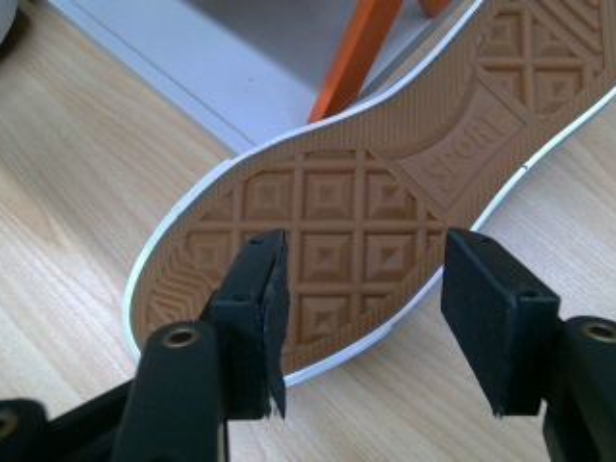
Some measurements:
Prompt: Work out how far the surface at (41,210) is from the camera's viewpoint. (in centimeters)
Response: 23.1 cm

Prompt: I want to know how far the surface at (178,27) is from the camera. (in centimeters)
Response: 25.4 cm

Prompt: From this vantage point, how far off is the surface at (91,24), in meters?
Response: 0.262 m

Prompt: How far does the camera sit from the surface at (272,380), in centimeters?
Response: 7.9 cm

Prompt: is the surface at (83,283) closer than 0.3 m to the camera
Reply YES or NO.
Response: YES

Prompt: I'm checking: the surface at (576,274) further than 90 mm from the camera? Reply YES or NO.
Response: YES

